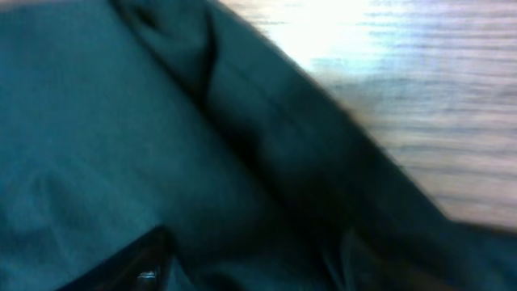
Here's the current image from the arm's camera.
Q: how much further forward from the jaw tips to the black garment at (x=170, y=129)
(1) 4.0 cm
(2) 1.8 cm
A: (1) 4.0 cm
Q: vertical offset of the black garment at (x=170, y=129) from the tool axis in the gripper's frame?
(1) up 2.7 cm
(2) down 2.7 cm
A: (1) up 2.7 cm
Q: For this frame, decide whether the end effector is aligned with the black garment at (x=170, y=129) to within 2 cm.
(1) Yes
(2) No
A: (2) No
